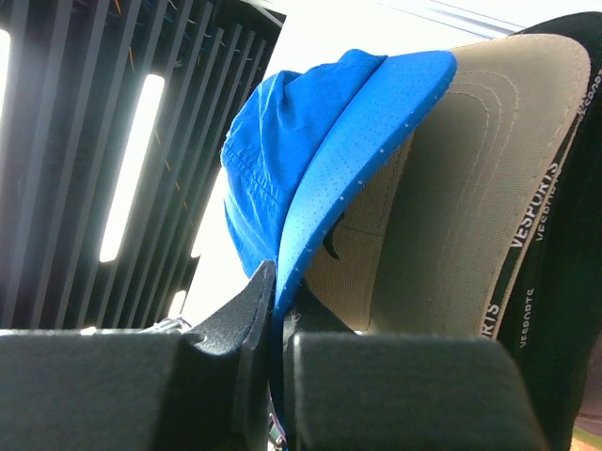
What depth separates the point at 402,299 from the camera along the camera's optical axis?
0.500ft

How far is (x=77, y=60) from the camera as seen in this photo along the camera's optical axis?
167.1 centimetres

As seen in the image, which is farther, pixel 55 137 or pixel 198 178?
pixel 198 178

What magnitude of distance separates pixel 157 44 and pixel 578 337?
2371 mm

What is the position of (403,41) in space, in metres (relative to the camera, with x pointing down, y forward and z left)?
(-0.393, 0.786, -0.226)

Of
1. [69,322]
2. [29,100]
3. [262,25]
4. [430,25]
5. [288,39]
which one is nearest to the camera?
[430,25]

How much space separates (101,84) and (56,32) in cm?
36.7

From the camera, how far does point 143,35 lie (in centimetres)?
191.3

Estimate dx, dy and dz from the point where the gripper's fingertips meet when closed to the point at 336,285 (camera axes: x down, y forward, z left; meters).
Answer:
(0.012, 0.038, -0.026)

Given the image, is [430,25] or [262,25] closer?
[430,25]

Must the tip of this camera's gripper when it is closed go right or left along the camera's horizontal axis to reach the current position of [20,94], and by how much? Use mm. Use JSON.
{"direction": "left", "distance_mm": 1196}

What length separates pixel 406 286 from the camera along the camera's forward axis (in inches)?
5.88

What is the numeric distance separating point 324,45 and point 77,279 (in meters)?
2.216

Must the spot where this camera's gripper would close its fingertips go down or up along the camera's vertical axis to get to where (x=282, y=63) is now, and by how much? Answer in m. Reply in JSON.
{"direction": "up", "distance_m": 0.420}

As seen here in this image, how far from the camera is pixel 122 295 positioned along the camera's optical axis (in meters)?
2.691

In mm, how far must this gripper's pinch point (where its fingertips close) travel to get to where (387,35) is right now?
806

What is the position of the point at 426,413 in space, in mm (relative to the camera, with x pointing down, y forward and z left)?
(16, 30, -11)

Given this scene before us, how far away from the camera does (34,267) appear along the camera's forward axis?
1976mm

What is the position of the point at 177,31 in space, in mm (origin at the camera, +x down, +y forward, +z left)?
(-1072, 2028, 677)

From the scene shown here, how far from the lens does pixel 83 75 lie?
167.9 cm

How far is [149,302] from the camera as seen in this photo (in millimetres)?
3031

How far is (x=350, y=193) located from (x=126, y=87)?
88.94 inches

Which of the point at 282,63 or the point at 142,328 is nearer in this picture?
the point at 282,63

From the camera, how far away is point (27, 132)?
162.5 cm

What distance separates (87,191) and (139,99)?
584 mm

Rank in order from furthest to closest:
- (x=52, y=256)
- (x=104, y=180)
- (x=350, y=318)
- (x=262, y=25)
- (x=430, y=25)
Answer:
1. (x=262, y=25)
2. (x=104, y=180)
3. (x=52, y=256)
4. (x=430, y=25)
5. (x=350, y=318)

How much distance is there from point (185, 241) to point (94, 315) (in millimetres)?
867
